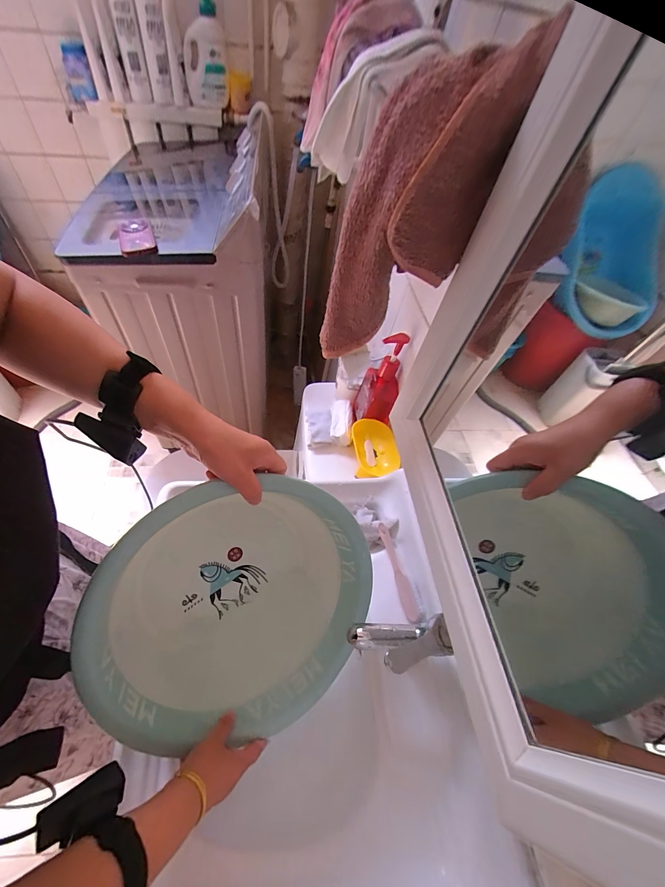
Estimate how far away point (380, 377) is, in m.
0.660
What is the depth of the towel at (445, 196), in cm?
25.9
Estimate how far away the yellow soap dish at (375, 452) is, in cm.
70.7
